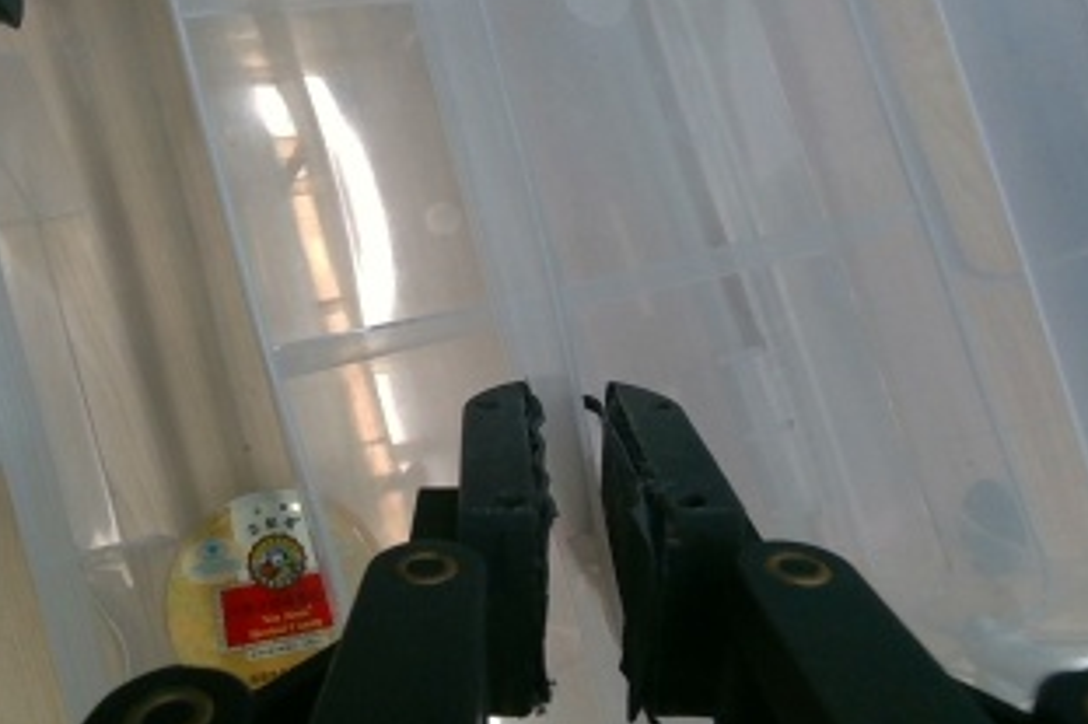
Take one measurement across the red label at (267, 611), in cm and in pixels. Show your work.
Real size ≈ 3.2 cm
Edges: (224, 620), (327, 599)
Apparent size = √((327 − 224)² + (620 − 599)²) = 105 px
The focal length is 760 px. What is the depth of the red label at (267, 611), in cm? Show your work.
Depth = focal length × real size / apparent size = 760 × 3.2 / 105 = 23.2 cm
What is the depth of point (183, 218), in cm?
28.0
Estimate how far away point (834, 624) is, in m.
0.064
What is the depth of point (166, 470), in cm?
26.2
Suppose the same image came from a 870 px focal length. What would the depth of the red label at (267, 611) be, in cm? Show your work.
Depth = focal length × real size / apparent size = 870 × 3.2 / 105 = 26.5 cm
